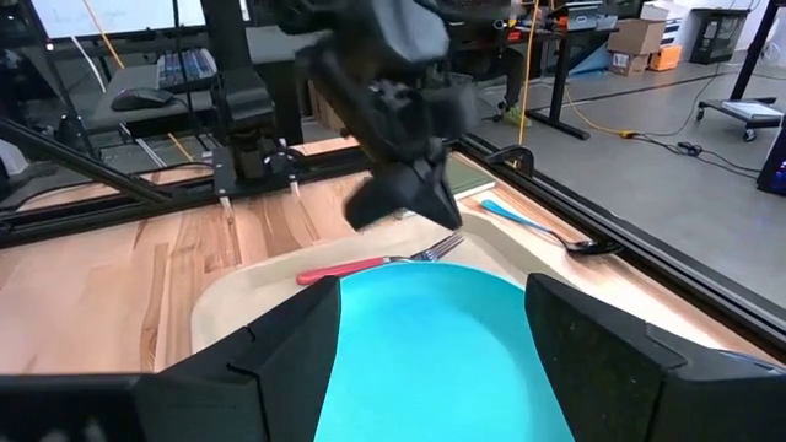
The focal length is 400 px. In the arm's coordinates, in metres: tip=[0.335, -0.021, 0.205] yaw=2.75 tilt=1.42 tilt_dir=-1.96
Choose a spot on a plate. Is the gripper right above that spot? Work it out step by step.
Plate: at (437, 376)
Where the gripper would land: below the picture
Gap right in the picture ≈ 0.008 m
Gap up in the picture ≈ 0.147 m
Picture right, in the arm's axes = (cos(yaw), sin(yaw)) = (cos(2.75), sin(2.75)) = (-0.924, 0.382)
Picture up, in the arm's axes = (-sin(yaw), cos(yaw)) = (-0.382, -0.924)
Move = gap right · picture right + gap up · picture up = 0.008 · (-0.924, 0.382) + 0.147 · (-0.382, -0.924) = (-0.064, -0.133) m
Goal = tip + move = (0.335, -0.021) + (-0.064, -0.133) = (0.271, -0.154) m
Length of the move = √((-0.064)² + (-0.133)²) = 0.148 m
Lined up (within 0.02 m)? 0.148 ≥ 0.02, so no
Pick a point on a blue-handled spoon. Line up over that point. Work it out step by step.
Blue-handled spoon: at (582, 247)
Where the gripper would land: below the picture
Gap right in the picture ≈ 0.199 m
Gap up in the picture ≈ 0.323 m
Picture right, in the arm's axes = (cos(yaw), sin(yaw)) = (cos(2.75), sin(2.75)) = (-0.924, 0.382)
Picture up, in the arm's axes = (-sin(yaw), cos(yaw)) = (-0.382, -0.924)
Move = gap right · picture right + gap up · picture up = 0.199 · (-0.924, 0.382) + 0.323 · (-0.382, -0.924) = (-0.307, -0.222) m
Goal = tip + move = (0.335, -0.021) + (-0.307, -0.222) = (0.028, -0.243) m
Length of the move = √((-0.307)² + (-0.222)²) = 0.379 m
Lined up to begin with (within 0.02 m)? 0.379 ≥ 0.02, so no
